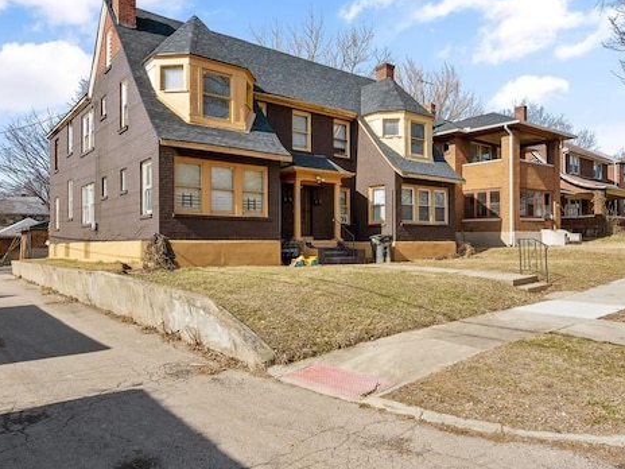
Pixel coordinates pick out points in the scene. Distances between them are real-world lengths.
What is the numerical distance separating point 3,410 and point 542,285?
11929mm

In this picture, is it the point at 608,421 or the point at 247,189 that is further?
the point at 247,189

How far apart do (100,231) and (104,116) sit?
4462mm

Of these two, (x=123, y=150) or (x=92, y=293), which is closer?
(x=92, y=293)

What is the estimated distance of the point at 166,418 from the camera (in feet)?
15.8

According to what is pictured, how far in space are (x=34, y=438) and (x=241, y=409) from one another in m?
1.95

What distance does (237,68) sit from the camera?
15915 mm

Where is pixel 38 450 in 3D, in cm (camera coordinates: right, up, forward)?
(-238, -188, 408)

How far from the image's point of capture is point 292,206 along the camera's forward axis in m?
18.6

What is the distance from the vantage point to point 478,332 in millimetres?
7785

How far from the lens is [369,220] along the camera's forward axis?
67.7 ft

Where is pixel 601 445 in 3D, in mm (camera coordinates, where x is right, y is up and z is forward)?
(2486, -1813, 4007)

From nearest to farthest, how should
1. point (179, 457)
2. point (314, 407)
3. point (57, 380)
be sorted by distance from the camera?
point (179, 457) < point (314, 407) < point (57, 380)

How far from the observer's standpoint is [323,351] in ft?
22.6

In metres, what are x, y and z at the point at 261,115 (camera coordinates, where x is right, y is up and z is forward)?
(-1.90, 4.49, 17.74)

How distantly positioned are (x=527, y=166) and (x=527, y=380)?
23.3m

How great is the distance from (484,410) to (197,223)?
37.1ft

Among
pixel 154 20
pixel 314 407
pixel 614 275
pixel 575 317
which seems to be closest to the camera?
pixel 314 407

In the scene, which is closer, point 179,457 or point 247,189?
point 179,457

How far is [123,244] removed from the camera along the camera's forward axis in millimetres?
15682

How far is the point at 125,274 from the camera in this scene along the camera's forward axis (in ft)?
39.4

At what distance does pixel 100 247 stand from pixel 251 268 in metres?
7.77

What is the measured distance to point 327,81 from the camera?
2237cm
